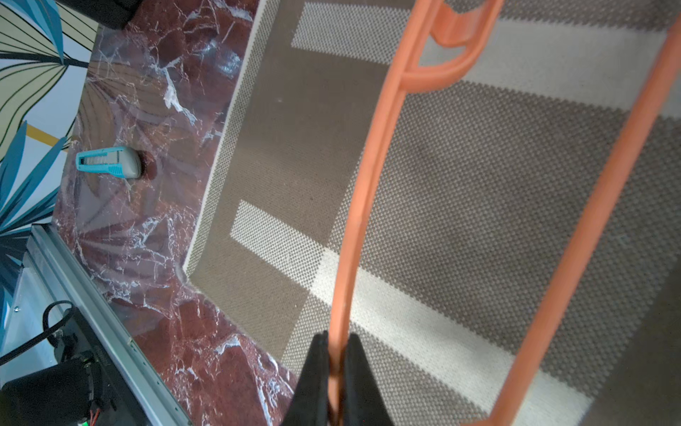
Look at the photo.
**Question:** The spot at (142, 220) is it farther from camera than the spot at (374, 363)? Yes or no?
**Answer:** Yes

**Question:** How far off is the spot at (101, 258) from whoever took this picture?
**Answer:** Roughly 31.2 cm from the viewpoint.

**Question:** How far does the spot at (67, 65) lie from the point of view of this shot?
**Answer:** Around 38.4 cm.

